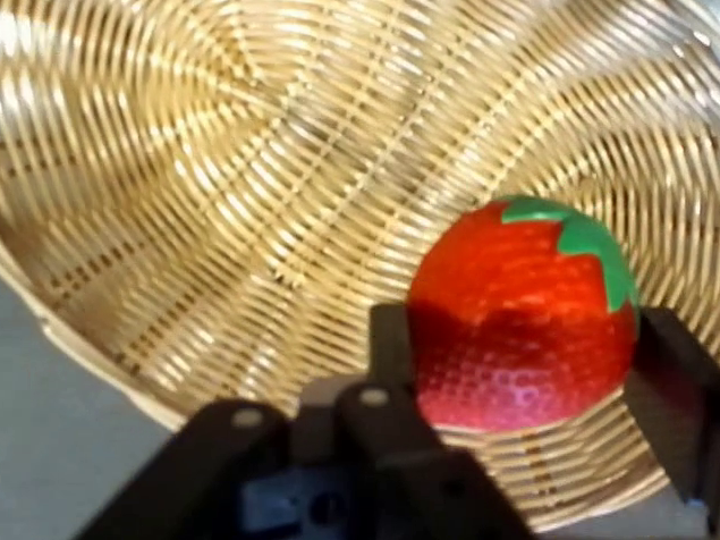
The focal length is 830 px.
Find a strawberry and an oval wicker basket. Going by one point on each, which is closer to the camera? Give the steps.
Strawberry: pixel (524, 290), depth: about 15.0 cm
Oval wicker basket: pixel (256, 58), depth: about 23.7 cm
Depths: 15.0 < 23.7
Closer: strawberry
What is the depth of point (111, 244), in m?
0.22
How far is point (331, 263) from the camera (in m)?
0.26
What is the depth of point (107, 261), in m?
0.22
